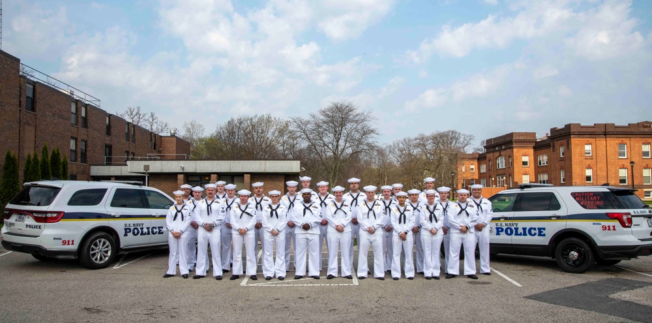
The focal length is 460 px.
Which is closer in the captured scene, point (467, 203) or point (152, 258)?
point (467, 203)

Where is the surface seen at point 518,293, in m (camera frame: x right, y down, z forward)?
(3.17, 2.17, 7.56)

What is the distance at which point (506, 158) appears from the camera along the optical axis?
66.4 metres

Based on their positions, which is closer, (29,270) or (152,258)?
(29,270)

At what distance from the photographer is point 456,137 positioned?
64.7 metres

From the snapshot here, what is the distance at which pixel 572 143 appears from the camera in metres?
53.5

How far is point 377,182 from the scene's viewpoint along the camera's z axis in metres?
61.1

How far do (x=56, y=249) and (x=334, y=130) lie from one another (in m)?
41.2

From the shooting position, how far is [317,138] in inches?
1948

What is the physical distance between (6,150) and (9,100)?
2812 mm

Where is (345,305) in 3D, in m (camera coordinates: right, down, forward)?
(0.29, 2.17, 6.92)

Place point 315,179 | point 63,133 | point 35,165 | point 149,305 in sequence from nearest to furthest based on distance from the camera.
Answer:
point 149,305 → point 35,165 → point 63,133 → point 315,179

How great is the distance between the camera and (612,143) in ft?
175

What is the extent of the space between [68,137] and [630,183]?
5733 centimetres

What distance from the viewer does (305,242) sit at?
9023 millimetres

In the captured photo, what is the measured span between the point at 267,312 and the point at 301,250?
259cm

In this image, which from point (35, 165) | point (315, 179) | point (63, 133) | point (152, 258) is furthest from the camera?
point (315, 179)

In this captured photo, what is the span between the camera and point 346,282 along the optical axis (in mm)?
8570

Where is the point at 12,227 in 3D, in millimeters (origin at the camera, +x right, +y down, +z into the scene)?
(-6348, 1334, 9281)

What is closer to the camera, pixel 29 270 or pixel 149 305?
pixel 149 305

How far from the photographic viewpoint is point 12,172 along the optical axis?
23.2m

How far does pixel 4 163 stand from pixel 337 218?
910 inches

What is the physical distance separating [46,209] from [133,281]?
7.60 ft
